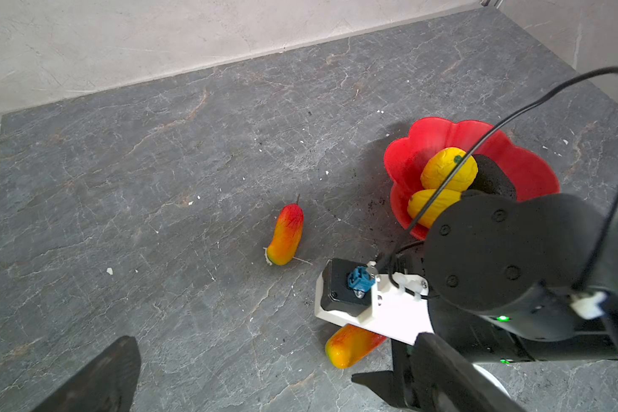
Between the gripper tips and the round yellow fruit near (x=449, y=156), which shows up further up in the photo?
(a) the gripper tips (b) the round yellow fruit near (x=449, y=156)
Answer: (b) the round yellow fruit near (x=449, y=156)
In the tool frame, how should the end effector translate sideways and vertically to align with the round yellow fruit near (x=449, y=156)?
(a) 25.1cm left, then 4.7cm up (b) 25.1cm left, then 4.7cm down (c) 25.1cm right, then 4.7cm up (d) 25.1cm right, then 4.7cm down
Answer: (d) 25.1cm right, then 4.7cm down
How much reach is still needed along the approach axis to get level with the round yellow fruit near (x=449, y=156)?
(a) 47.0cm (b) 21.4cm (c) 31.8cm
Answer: (c) 31.8cm
